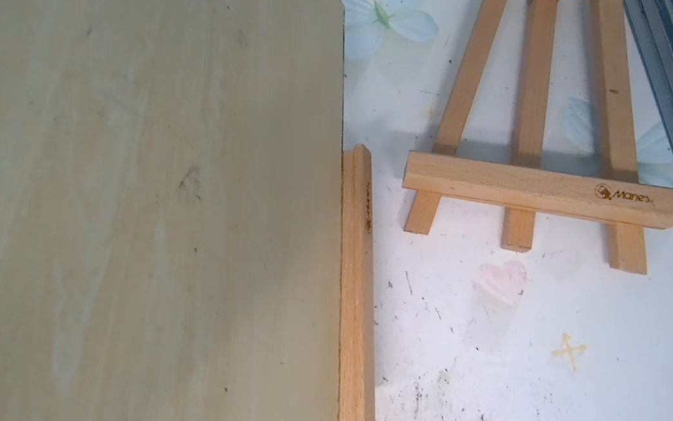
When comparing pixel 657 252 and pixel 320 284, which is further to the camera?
pixel 657 252

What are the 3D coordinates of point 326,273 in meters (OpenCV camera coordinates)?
(-0.008, 0.040, 0.289)

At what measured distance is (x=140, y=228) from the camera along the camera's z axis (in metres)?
0.145

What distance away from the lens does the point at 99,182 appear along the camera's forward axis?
131 millimetres

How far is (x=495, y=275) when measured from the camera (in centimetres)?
36.1

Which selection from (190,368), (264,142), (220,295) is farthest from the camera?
(264,142)

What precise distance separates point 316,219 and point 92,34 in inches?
6.75

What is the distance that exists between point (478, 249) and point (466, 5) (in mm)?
221

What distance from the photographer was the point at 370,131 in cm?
40.1

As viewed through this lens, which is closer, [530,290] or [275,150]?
[275,150]

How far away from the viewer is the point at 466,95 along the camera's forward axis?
15.13 inches

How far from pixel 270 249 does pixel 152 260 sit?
8.4 centimetres

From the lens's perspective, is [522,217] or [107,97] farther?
[522,217]

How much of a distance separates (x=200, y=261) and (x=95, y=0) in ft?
0.302

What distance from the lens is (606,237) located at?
0.371m

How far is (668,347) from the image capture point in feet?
1.133

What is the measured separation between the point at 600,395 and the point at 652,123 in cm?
21.9

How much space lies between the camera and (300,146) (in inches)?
10.68

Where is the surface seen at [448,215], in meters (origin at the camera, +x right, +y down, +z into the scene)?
(0.093, 0.006, 0.376)

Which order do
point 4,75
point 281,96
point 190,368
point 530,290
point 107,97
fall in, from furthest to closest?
1. point 530,290
2. point 281,96
3. point 190,368
4. point 107,97
5. point 4,75

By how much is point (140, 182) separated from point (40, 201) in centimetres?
3.8

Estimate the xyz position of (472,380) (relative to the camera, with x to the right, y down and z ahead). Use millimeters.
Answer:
(103, 124, 336)

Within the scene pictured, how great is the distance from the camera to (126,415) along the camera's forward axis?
0.428ft
